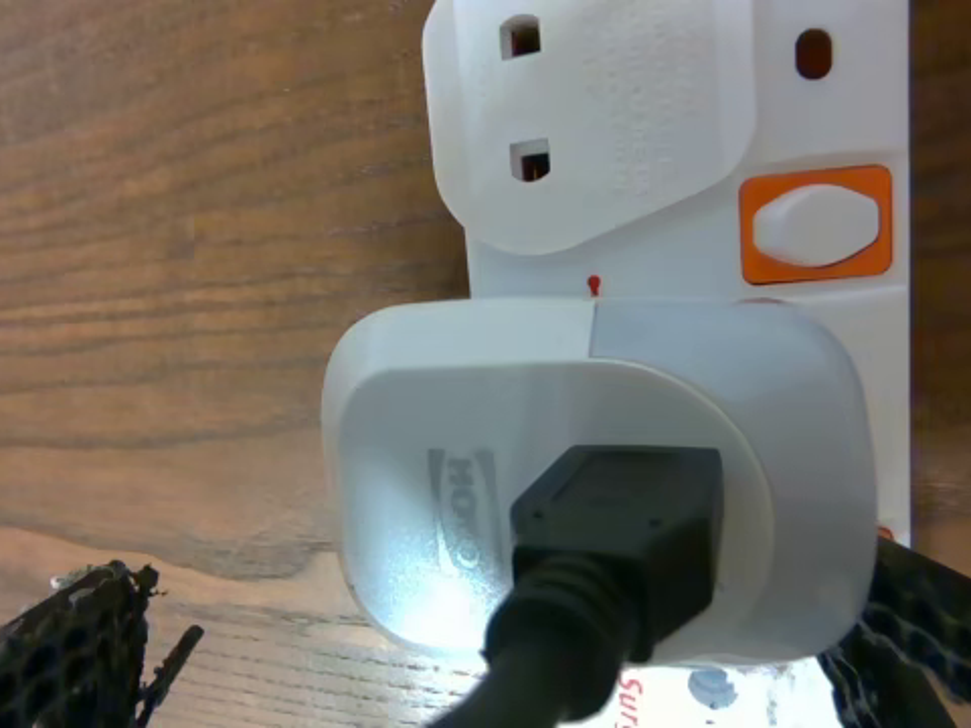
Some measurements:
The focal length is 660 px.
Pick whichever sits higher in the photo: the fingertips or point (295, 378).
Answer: Point (295, 378)
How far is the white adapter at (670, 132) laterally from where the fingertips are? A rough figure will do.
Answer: 3 cm to the right
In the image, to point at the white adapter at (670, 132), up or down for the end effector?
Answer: Up
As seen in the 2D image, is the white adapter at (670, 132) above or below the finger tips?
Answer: Above
